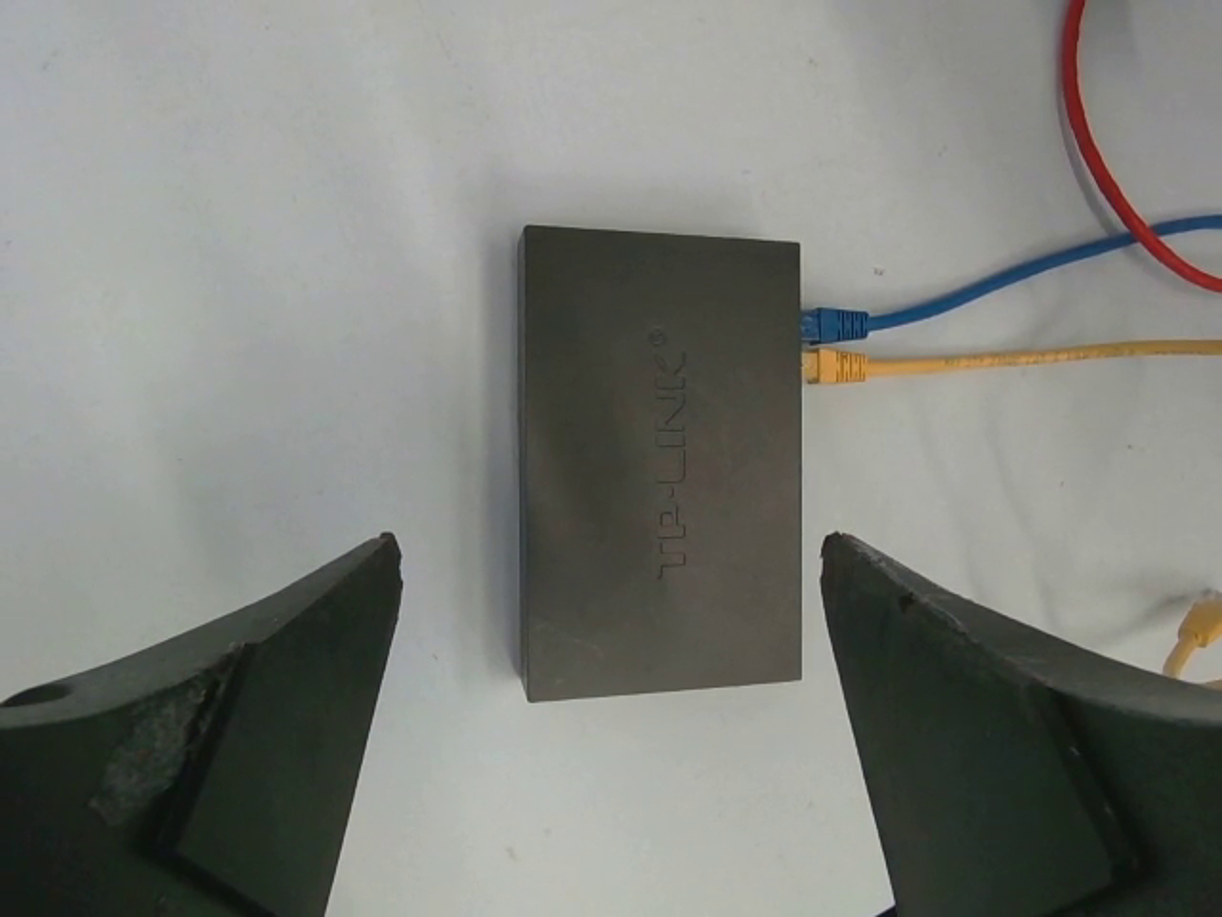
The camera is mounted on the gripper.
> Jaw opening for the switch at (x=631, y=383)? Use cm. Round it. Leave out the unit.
10
